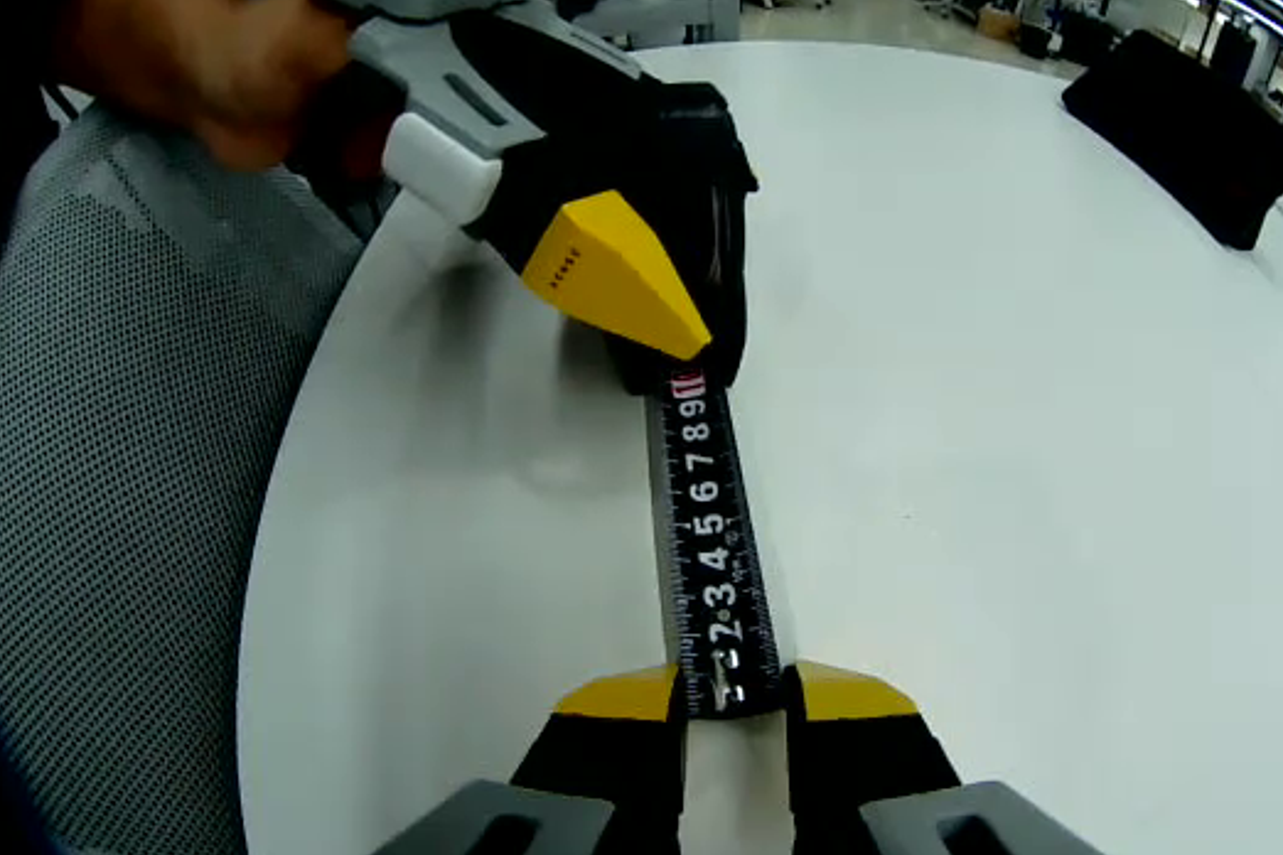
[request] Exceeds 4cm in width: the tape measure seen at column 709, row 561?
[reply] no
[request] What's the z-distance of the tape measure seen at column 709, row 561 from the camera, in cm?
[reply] 12.8cm
